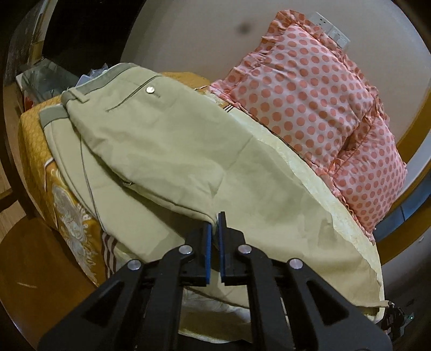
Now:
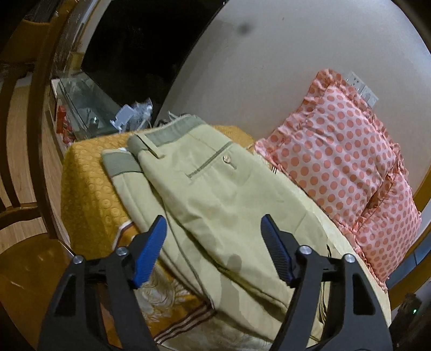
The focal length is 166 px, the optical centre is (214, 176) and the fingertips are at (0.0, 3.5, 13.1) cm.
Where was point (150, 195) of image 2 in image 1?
[70, 133]
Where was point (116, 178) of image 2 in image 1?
[46, 128]
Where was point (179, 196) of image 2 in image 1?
[91, 127]
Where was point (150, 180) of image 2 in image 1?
[73, 122]
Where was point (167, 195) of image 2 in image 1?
[82, 128]
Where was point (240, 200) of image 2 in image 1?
[163, 124]
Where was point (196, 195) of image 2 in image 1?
[109, 124]
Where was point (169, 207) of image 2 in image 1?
[84, 139]
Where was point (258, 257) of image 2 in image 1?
[173, 171]
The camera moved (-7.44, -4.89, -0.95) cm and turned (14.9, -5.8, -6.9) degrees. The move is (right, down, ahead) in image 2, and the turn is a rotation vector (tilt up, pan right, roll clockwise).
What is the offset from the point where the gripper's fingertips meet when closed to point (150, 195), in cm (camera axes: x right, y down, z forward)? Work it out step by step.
In image 1: (70, 133)
Lens distortion: too large to triangulate
Depth by eye ≈ 15.9 cm
Right of the camera ≈ -6.6 cm
Down from the camera ≈ 1.9 cm
From the fingertips = (right, down, depth) − fingertips = (-6.6, 1.9, 15.9) − (0.0, 3.5, 13.1) = (-6.6, -1.6, 2.8) cm
Between the fingers? no
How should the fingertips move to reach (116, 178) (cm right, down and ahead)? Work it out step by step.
In image 1: (46, 128)
Lens distortion: too large to triangulate
Depth by eye ≈ 15.0 cm
Right of the camera ≈ -10.2 cm
Down from the camera ≈ 0.2 cm
From the fingertips = (right, down, depth) − fingertips = (-10.2, 0.2, 15.0) − (0.0, 3.5, 13.1) = (-10.2, -3.3, 1.9) cm
Between the fingers? no
